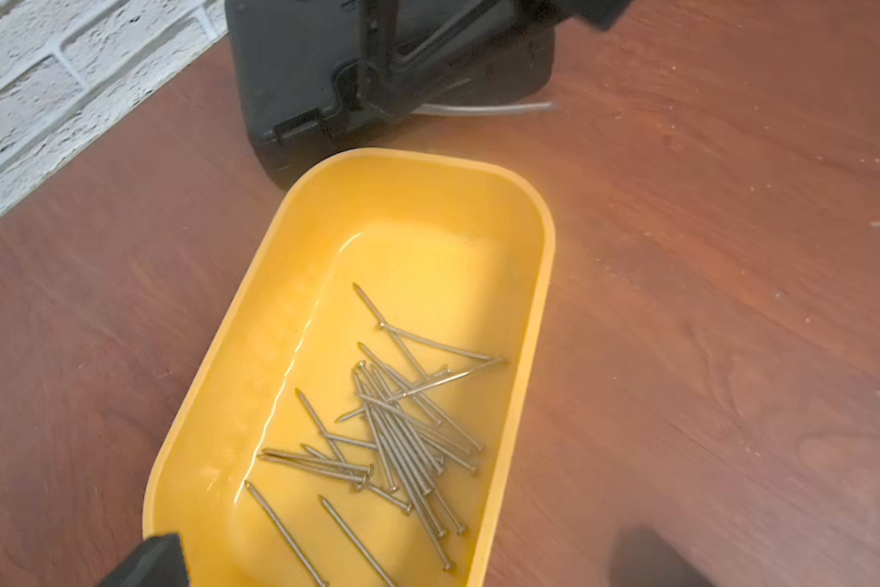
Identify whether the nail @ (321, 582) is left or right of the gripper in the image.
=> left
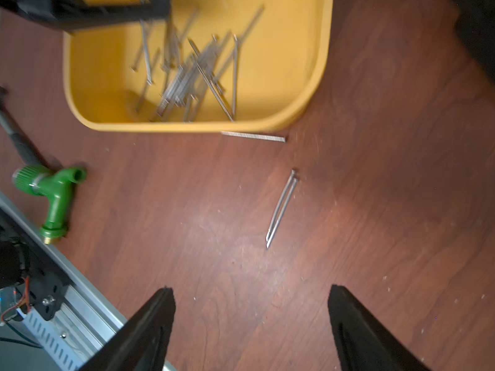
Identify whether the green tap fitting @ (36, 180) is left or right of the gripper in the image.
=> left
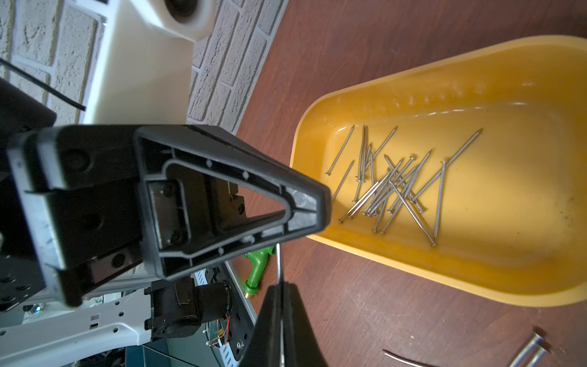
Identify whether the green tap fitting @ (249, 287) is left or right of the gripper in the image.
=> left
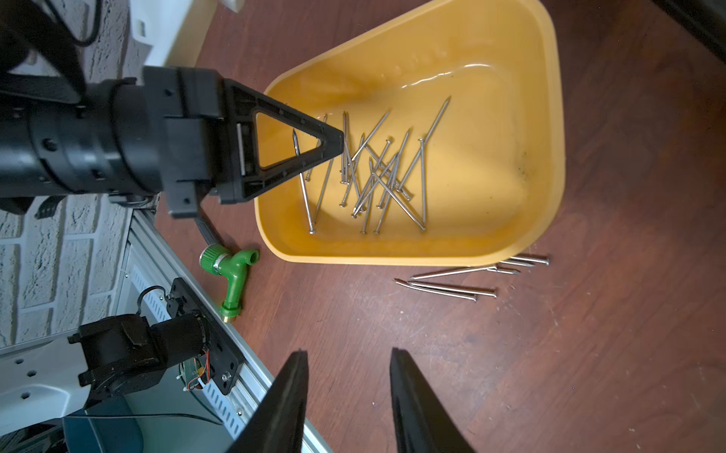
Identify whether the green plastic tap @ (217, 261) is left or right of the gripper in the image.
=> left
